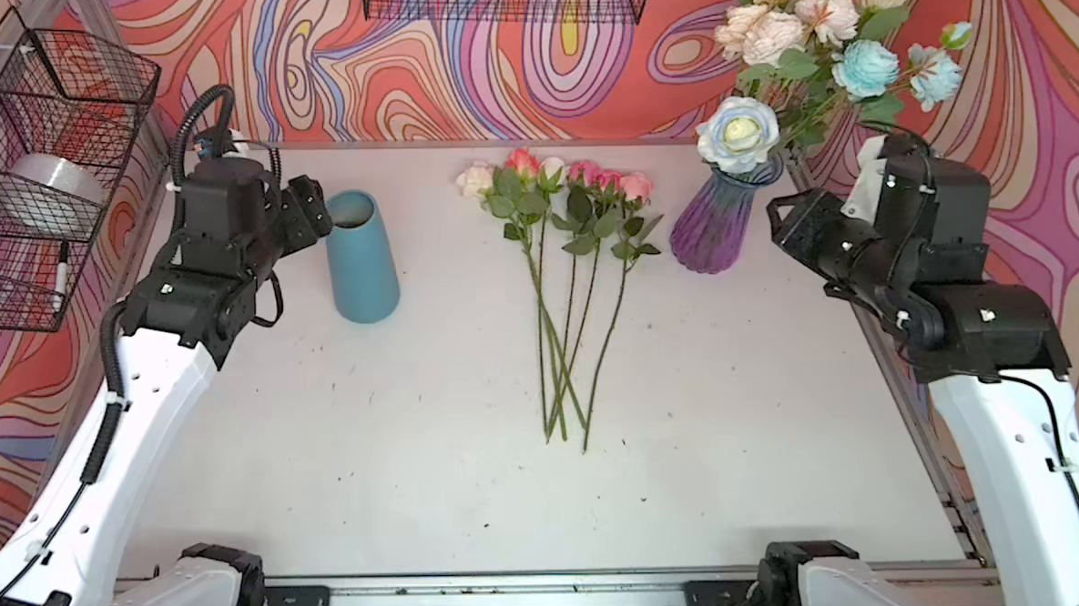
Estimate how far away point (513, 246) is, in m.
1.106
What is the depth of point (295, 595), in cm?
75.8
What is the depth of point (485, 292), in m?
1.026
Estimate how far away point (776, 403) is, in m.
0.924
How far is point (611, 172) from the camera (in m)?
1.152
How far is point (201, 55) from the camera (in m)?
1.125
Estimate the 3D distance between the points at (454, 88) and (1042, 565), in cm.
97.4
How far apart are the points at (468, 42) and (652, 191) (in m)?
0.401
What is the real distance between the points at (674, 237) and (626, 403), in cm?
29.6
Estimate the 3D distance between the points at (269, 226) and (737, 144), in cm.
50.4
